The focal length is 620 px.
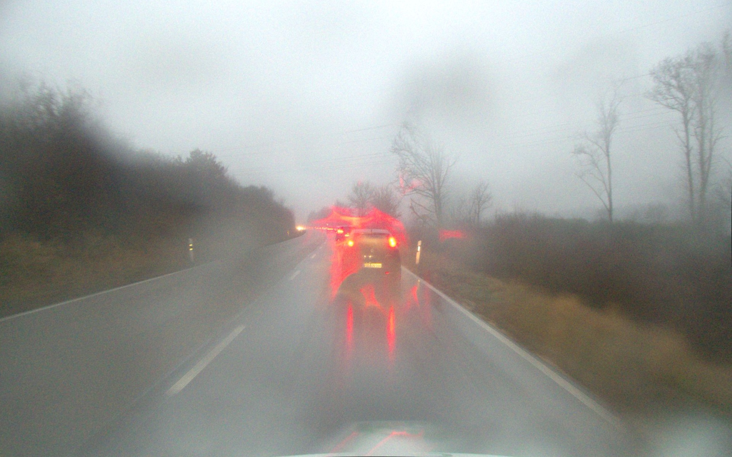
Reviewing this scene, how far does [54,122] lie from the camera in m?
24.8

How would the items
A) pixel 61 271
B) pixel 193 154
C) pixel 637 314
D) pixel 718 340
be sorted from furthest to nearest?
pixel 193 154, pixel 61 271, pixel 637 314, pixel 718 340

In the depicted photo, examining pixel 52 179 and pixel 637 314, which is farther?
pixel 52 179

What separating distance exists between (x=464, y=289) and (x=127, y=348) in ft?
30.4

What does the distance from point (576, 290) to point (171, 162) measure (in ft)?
98.6

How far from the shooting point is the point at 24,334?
8.80m

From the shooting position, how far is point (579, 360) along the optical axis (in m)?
7.38

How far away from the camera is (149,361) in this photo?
7.08 metres

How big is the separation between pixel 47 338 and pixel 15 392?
2785 millimetres

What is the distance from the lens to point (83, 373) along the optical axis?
6463 mm

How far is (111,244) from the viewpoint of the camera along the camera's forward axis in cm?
2424

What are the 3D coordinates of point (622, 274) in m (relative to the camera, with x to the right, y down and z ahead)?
(6.37, 1.08, 15.23)

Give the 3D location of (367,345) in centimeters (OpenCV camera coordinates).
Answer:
(4, 288, 1594)

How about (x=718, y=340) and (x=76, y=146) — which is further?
(x=76, y=146)

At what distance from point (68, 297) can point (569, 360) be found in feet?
34.3

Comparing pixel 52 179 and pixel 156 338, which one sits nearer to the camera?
pixel 156 338

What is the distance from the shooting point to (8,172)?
19552 millimetres

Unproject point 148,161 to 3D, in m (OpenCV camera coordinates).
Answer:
(-12.55, -3.71, 35.73)

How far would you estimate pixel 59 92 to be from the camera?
24.6m

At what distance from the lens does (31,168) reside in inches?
790

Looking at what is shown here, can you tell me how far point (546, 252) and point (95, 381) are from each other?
682 inches

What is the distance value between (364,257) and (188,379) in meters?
10.1

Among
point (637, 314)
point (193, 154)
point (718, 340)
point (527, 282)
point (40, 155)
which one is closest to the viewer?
point (718, 340)
